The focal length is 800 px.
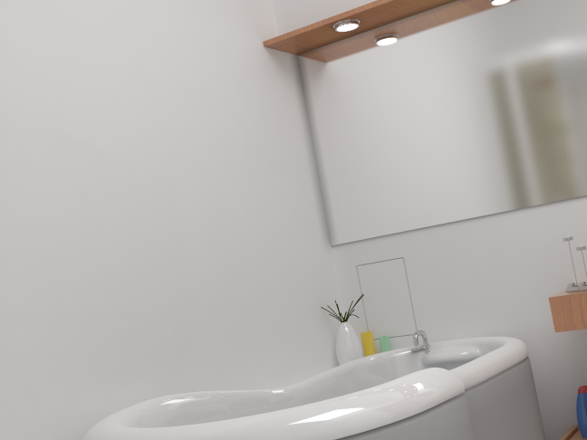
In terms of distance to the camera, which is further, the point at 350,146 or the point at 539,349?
the point at 350,146

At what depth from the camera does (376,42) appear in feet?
11.3

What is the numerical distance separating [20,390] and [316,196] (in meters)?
1.73

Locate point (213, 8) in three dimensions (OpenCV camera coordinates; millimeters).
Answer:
(-315, -837, 3197)

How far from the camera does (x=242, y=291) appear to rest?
3.02 meters

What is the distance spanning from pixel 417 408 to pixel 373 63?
200cm

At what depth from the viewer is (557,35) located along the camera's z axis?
9.90 feet

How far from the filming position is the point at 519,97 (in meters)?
3.11

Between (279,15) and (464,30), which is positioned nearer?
(464,30)

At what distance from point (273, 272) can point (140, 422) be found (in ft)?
3.51

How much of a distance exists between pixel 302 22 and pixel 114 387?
71.6 inches

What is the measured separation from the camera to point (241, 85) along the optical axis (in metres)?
3.26

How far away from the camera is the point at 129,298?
8.36ft

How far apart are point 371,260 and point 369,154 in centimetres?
46

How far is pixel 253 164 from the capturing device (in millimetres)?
3226

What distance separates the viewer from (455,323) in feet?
10.8

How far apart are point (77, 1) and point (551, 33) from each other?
1.73m

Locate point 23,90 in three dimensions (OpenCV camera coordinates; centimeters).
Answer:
(-77, -37, 236)

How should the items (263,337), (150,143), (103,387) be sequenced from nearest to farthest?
(103,387), (150,143), (263,337)

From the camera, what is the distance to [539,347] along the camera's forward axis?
10.2ft

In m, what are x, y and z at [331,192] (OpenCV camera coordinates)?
(0.17, -0.12, 3.60)

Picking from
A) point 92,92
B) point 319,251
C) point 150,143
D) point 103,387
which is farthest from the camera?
point 319,251

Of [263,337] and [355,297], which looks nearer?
[263,337]
